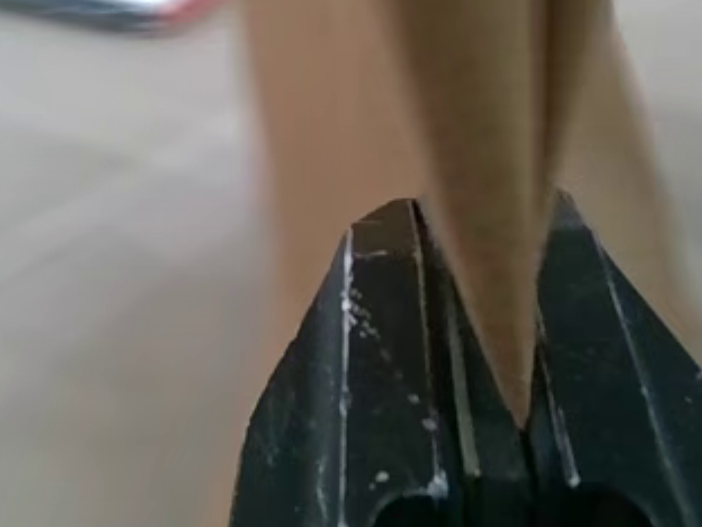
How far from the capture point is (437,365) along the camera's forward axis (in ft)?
0.212

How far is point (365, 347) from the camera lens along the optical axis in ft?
0.214

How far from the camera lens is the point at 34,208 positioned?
0.303 m

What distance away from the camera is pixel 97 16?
451 mm

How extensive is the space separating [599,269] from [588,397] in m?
0.013

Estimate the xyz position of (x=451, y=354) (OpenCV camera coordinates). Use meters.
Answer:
(0.007, 0.007, 0.067)

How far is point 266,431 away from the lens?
0.064 meters

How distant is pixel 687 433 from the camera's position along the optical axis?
0.200 feet

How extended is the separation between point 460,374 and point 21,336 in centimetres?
20.5

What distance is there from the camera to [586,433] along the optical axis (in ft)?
0.197

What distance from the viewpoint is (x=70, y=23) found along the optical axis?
1.517ft

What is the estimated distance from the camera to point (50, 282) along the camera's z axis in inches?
10.59

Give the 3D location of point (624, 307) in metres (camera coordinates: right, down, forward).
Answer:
(0.021, 0.003, 0.068)

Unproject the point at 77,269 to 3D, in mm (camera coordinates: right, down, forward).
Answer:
(-84, 1, 276)
